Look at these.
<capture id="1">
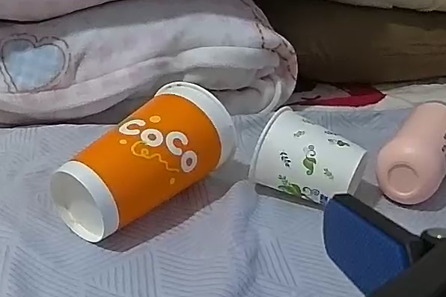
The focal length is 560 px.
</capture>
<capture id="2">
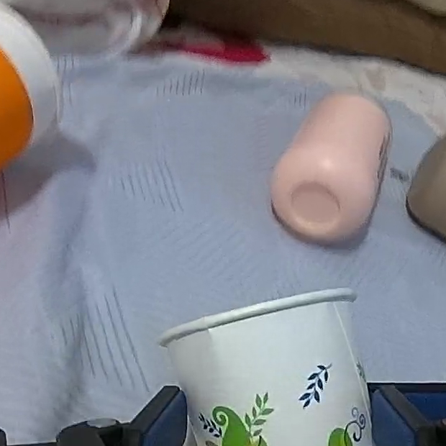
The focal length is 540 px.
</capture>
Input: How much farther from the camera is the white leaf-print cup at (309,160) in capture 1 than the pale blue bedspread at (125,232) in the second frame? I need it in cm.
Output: 15.5 cm
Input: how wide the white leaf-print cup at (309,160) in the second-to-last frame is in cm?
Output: approx. 5.9 cm
